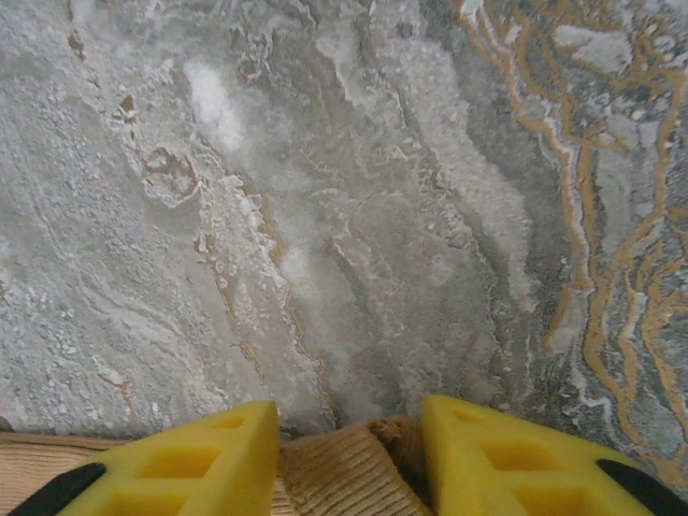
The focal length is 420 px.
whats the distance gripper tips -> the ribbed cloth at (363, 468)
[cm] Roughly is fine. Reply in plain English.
Measured from the fingertips, the ribbed cloth at (363, 468) is 1 cm away.
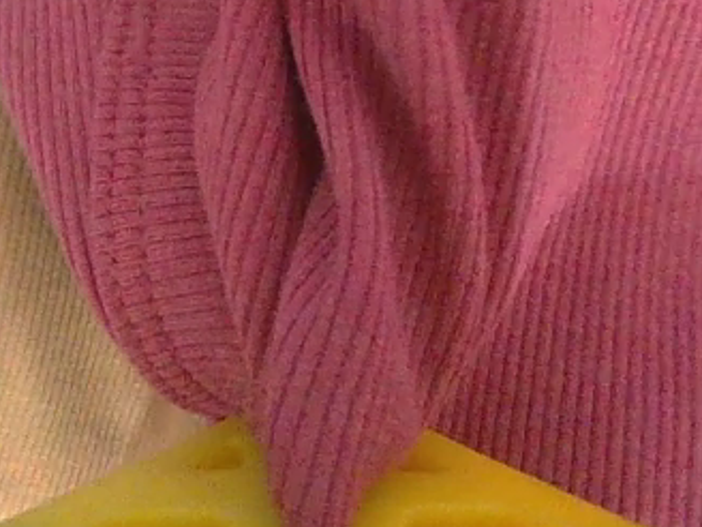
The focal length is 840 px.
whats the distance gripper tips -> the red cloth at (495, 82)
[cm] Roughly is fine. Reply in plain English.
Measured from the fingertips, the red cloth at (495, 82) is 5 cm away.
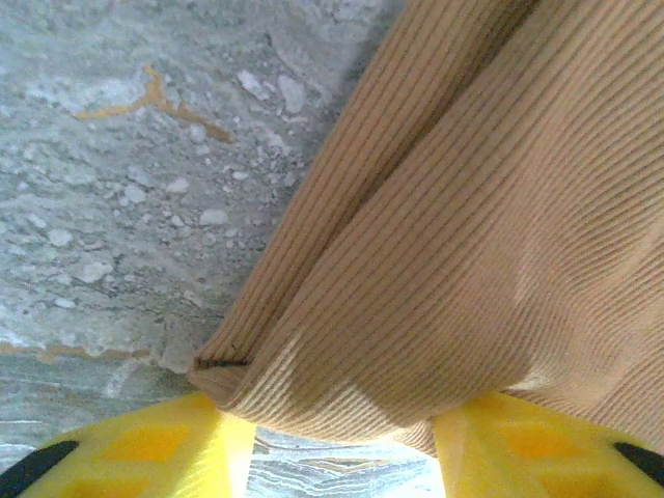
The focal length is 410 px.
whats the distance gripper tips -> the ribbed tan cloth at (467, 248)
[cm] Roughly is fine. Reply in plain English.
Measured from the fingertips, the ribbed tan cloth at (467, 248) is 5 cm away.
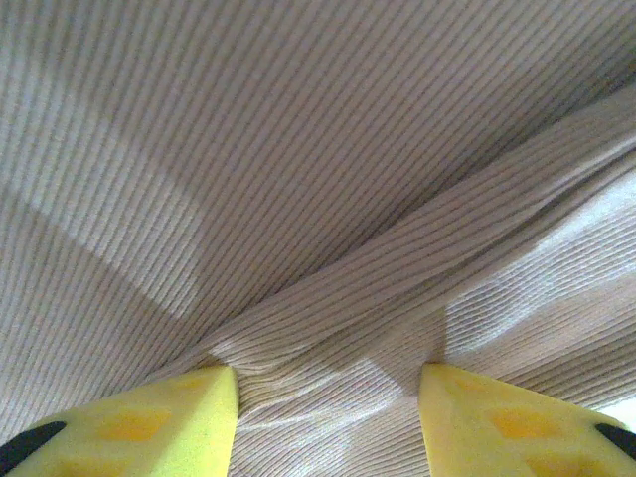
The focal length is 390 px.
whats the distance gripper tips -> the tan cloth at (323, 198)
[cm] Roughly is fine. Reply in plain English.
Measured from the fingertips, the tan cloth at (323, 198) is 5 cm away.
